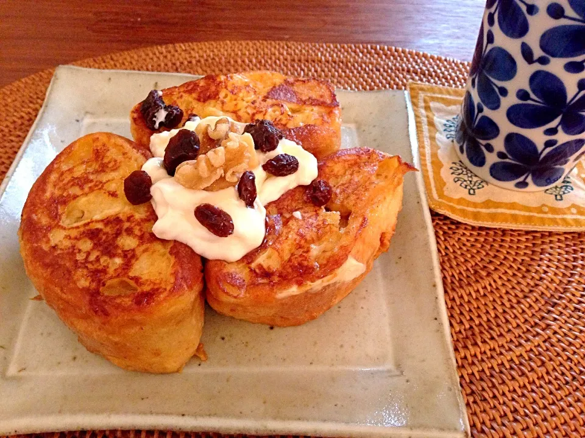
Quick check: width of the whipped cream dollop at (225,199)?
5.6 cm.
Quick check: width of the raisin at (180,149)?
1.1 cm.
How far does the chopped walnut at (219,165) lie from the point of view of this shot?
21.4 cm.
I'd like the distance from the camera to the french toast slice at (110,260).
21.2 cm.
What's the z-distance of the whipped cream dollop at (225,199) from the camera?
21.3 cm.
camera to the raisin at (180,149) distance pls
22.3 cm.
